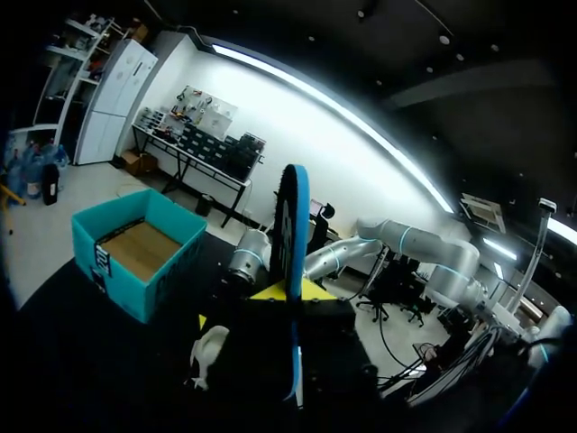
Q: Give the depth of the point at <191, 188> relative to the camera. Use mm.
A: It's 3078 millimeters away.
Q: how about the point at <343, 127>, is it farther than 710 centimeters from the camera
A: No
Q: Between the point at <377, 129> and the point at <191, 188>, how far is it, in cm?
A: Close to 333.9 centimeters.
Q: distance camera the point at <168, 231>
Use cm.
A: It's 63.7 centimeters away.
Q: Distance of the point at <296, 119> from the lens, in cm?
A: Its depth is about 294.1 centimeters.
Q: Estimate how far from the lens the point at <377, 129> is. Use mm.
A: It's 2632 millimeters away.
